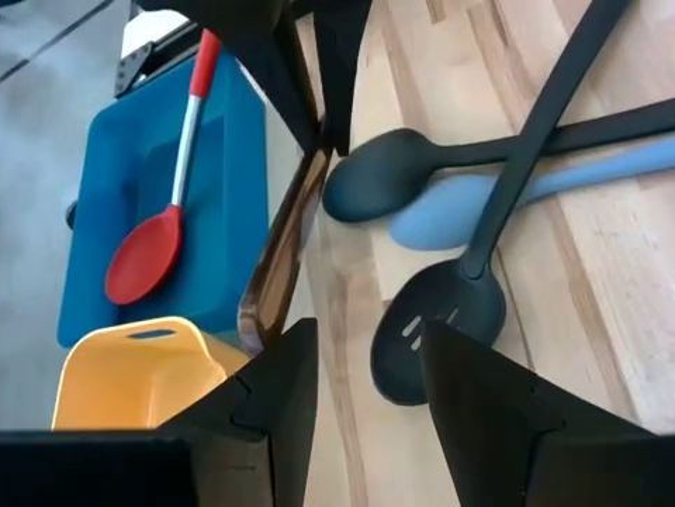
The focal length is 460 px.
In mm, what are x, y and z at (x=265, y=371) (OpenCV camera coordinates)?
(-12, 20, 76)

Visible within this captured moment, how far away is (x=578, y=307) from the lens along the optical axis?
271 millimetres

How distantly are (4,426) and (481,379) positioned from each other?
7.971 feet

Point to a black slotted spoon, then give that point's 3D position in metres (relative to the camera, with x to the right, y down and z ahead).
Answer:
[401, 358], at (0.040, 0.067, 0.290)

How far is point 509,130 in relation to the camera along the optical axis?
0.33m

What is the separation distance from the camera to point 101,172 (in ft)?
1.56

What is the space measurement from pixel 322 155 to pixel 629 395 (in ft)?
0.71

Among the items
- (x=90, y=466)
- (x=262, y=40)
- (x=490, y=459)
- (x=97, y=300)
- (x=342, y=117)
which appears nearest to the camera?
(x=90, y=466)

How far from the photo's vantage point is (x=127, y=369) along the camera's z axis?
0.38 meters

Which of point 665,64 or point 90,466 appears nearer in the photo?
point 90,466

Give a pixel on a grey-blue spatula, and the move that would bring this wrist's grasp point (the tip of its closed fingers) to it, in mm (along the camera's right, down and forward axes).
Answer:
[445, 213], offset (66, -48, 208)

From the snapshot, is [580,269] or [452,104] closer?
[580,269]

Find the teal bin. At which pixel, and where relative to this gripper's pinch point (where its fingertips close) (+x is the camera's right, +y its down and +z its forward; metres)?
[114,155], offset (-0.253, -0.127, 0.384)

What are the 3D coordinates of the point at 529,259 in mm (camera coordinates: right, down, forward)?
(123, 4, 293)

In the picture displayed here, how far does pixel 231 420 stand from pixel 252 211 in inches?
13.01

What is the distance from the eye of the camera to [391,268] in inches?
13.21

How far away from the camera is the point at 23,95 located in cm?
283.2

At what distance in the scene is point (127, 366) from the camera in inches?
14.94

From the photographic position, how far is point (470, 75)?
358mm

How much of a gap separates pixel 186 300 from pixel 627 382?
1.127 ft

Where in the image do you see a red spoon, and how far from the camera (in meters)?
(149,254), 0.433 meters
